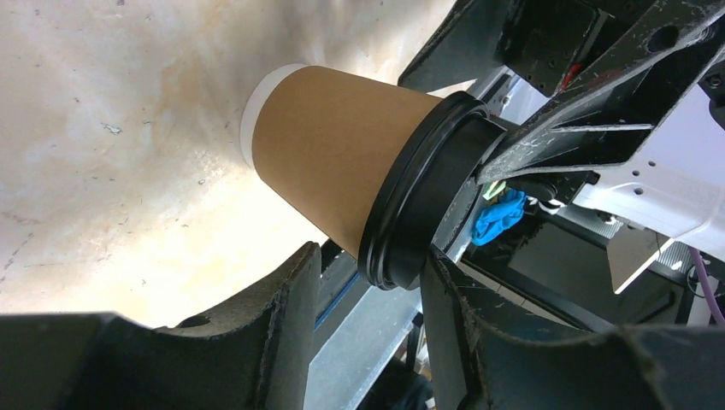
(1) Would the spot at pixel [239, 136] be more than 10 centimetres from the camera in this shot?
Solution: Yes.
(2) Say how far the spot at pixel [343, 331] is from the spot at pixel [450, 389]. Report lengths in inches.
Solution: That's roughly 14.4 inches.
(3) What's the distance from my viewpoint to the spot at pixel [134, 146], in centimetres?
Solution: 13.4 centimetres.
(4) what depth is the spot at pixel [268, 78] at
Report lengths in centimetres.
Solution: Approximately 16.7 centimetres.
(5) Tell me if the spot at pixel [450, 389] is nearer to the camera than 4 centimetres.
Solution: No.
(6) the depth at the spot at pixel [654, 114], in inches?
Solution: Close to 6.1 inches.
